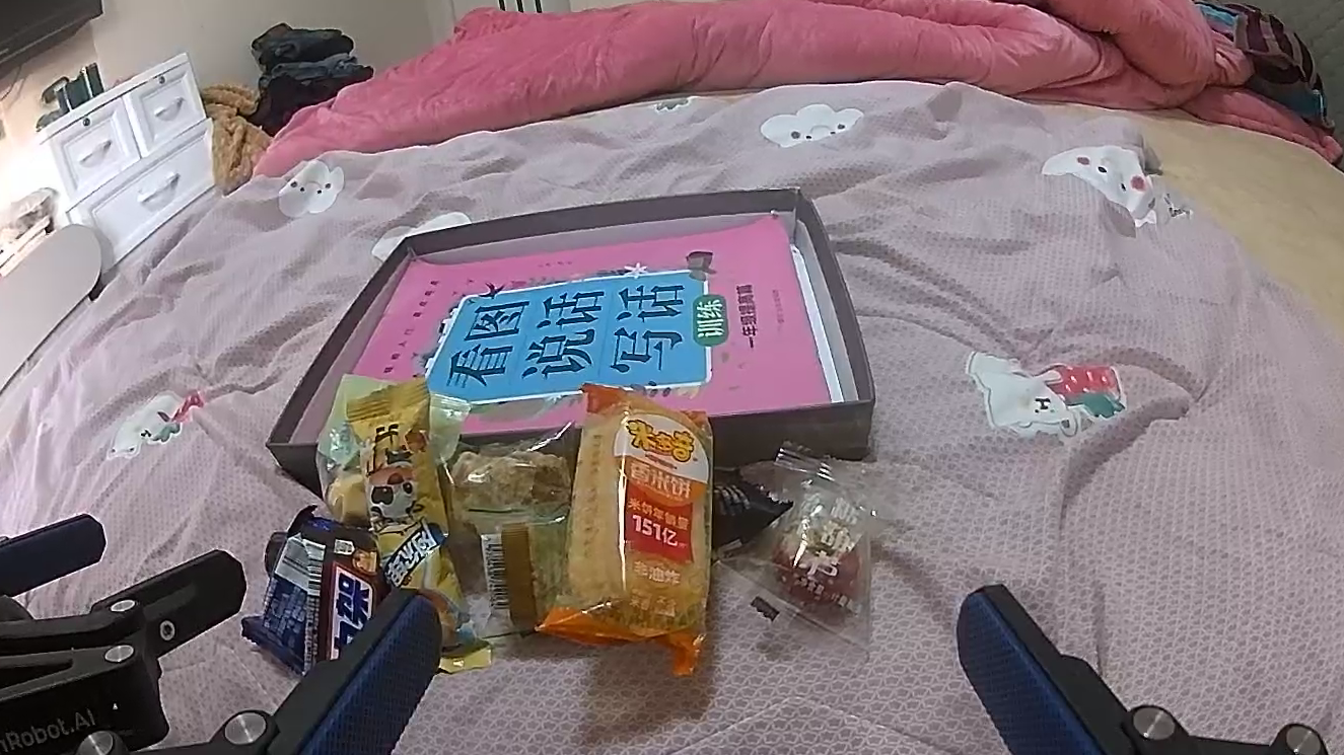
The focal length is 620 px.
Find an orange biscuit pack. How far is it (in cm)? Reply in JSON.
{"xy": [638, 519], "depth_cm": 19.3}
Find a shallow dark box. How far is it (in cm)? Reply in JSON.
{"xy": [836, 428], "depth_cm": 25.9}
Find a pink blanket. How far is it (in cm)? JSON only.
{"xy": [931, 7], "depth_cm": 78.9}
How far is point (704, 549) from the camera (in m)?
0.203
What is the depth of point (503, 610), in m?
0.206
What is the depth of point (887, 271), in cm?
36.4
